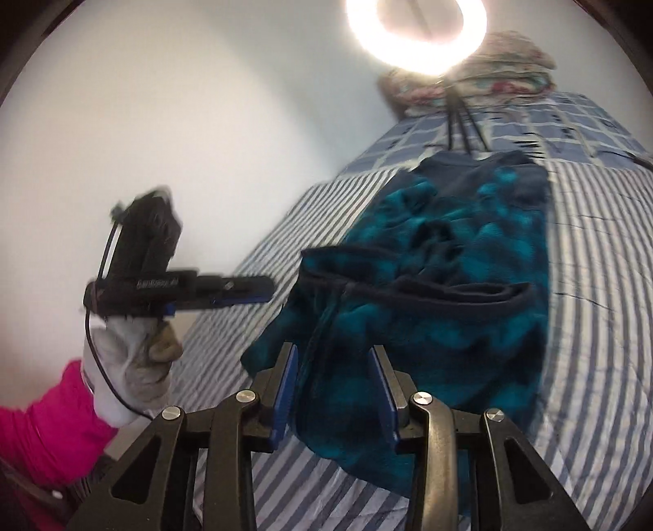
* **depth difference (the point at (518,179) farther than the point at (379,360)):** 6.4 inches
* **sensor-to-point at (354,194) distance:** 21.4 inches
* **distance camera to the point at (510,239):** 8.2 inches
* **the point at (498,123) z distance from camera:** 20.7 inches
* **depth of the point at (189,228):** 21.3 inches
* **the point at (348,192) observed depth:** 22.0 inches
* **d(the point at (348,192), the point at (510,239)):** 16.2 inches
